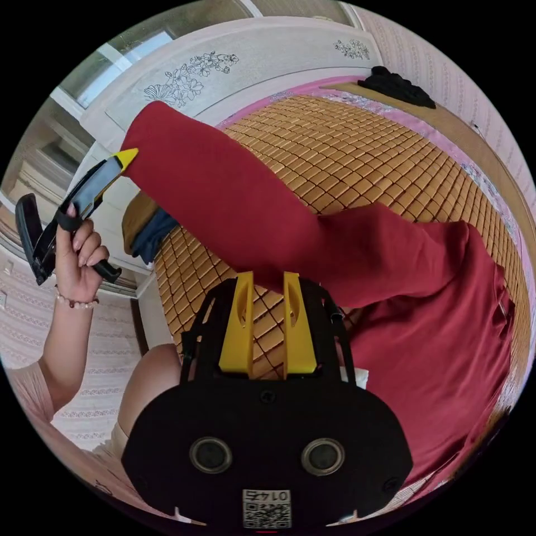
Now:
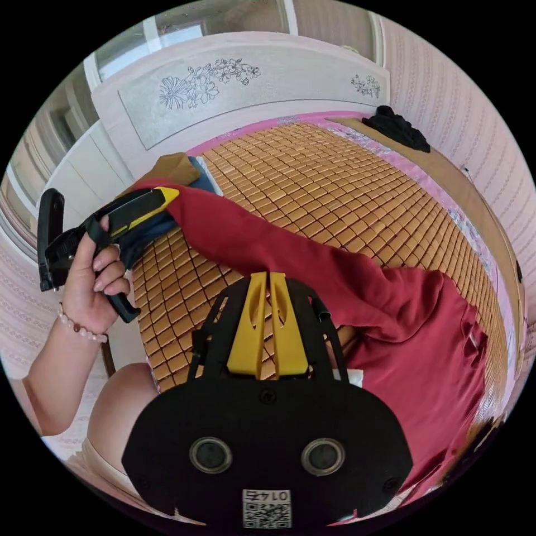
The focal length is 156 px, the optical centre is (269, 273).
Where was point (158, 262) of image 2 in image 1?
[175, 250]
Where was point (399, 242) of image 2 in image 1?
[409, 197]
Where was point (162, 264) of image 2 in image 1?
[178, 252]
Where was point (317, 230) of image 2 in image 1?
[318, 195]
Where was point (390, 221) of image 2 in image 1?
[397, 177]
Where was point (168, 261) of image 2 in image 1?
[183, 248]
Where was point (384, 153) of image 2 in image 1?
[385, 112]
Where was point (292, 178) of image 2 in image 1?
[289, 150]
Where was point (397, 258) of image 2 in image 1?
[408, 215]
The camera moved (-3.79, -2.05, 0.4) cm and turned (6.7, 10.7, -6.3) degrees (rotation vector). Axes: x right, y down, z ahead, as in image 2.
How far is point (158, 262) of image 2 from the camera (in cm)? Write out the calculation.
Match in image 1: (175, 250)
Lens distortion: too large to triangulate
Estimated depth ≈ 28.2 cm
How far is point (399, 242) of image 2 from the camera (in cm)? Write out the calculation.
Match in image 1: (409, 197)
Lens distortion: too large to triangulate
Estimated depth ≈ 24.2 cm
